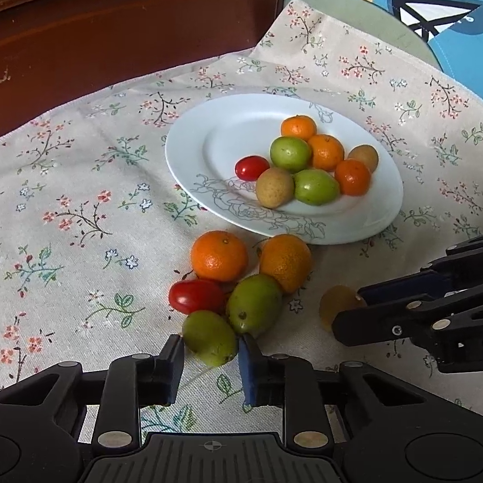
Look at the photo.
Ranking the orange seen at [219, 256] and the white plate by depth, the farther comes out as the white plate.
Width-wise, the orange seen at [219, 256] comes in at 3.3 cm.
